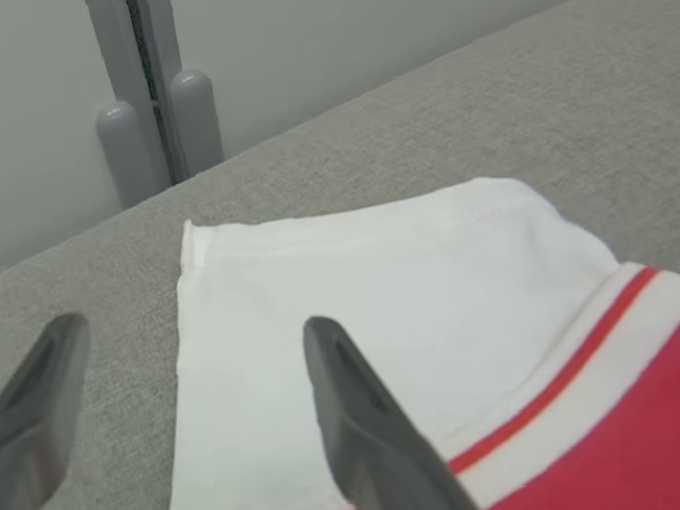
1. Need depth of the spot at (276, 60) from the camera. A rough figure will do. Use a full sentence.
From where the picture was taken, the spot at (276, 60) is about 52 centimeters away.
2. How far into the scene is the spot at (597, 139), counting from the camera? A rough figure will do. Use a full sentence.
Seen from the camera, the spot at (597, 139) lies at a depth of 23 centimeters.
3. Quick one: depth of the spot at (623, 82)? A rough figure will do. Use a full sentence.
From where the picture was taken, the spot at (623, 82) is about 26 centimeters away.
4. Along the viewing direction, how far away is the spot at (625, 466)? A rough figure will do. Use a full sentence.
As far as I can tell, the spot at (625, 466) is 15 centimeters from the camera.
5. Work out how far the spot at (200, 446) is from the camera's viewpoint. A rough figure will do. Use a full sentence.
In this image, the depth of the spot at (200, 446) is roughly 14 centimeters.
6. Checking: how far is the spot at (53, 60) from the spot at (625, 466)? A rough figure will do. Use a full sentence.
The distance separating the spot at (53, 60) and the spot at (625, 466) is roughly 41 centimeters.
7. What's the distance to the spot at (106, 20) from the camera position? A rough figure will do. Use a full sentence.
The range from the camera to the spot at (106, 20) is 39 centimeters.
